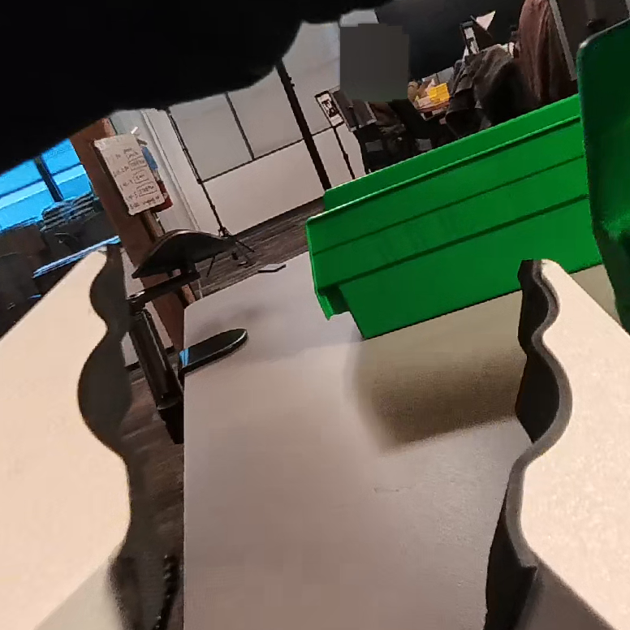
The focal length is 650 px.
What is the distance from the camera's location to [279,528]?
0.304 meters

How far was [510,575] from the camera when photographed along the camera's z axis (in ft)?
0.239

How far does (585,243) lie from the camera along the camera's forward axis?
0.436 meters

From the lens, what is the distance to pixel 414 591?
0.766 ft

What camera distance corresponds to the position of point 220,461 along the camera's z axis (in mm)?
396

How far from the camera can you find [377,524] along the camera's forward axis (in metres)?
0.279
